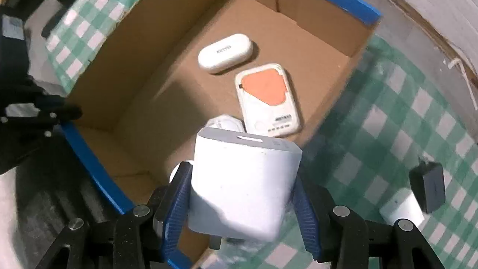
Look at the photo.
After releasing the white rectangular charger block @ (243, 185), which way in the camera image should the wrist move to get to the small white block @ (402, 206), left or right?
right
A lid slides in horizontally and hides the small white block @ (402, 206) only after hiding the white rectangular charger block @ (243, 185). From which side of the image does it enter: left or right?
left
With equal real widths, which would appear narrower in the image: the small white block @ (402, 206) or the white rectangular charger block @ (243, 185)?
the small white block
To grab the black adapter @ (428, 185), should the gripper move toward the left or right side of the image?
right
